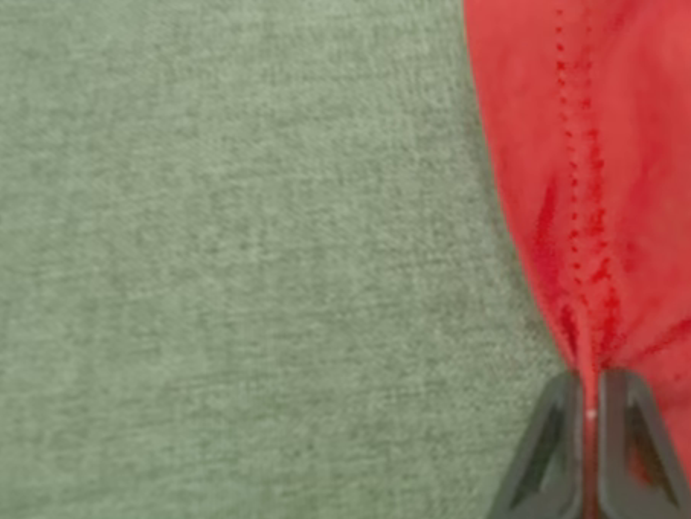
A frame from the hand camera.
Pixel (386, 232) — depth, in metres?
Roughly 0.116 m.

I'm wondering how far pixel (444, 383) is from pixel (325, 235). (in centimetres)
About 3.0 cm apart.

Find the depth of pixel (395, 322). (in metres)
0.108 m or so.

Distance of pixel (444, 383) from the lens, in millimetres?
Maybe 102 mm.

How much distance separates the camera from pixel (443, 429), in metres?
0.099 m.

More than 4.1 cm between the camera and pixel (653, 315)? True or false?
true

